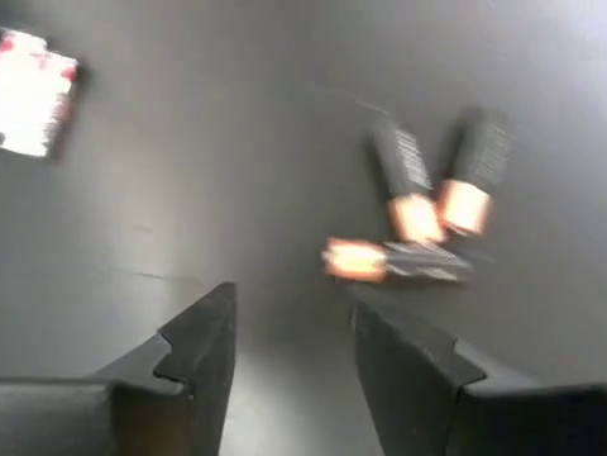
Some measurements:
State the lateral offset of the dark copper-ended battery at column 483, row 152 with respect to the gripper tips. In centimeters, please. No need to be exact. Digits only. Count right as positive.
+8
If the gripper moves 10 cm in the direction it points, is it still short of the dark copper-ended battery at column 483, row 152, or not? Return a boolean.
False
